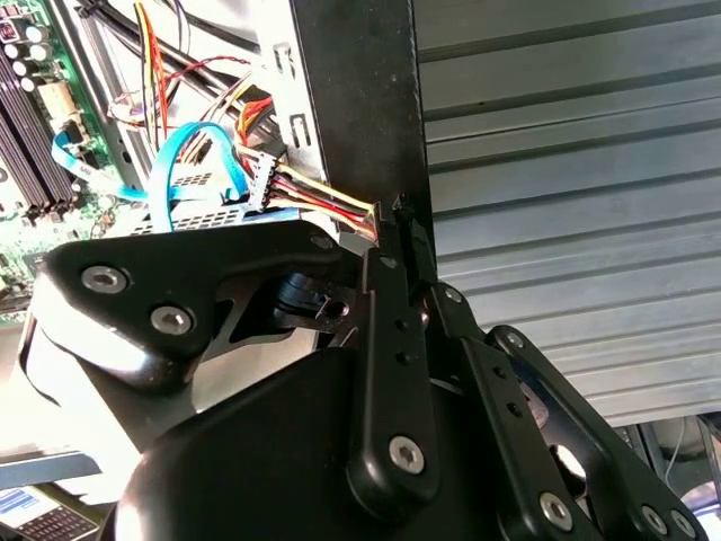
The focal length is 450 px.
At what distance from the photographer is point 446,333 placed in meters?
0.113

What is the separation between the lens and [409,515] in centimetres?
6.2

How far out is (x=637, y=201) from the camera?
0.364 meters

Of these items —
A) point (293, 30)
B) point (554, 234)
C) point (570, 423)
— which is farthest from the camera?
point (554, 234)

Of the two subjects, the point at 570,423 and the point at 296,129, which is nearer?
the point at 570,423

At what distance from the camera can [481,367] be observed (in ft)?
0.311

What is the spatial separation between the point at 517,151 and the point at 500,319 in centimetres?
16.1

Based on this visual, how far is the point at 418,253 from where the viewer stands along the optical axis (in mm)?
146

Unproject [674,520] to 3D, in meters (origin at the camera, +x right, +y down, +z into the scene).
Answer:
(0.060, 0.048, 0.084)

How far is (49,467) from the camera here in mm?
223

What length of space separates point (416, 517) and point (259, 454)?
0.025 meters

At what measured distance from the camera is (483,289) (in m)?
0.402

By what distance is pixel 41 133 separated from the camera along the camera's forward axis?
0.934 ft

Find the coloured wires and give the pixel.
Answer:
(327, 197)

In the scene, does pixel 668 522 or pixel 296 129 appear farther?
pixel 296 129

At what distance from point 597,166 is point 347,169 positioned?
0.902 ft

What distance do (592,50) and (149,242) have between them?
33.0 centimetres

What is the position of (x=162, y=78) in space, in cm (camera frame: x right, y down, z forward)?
(-10.3, -10.0, 23.2)
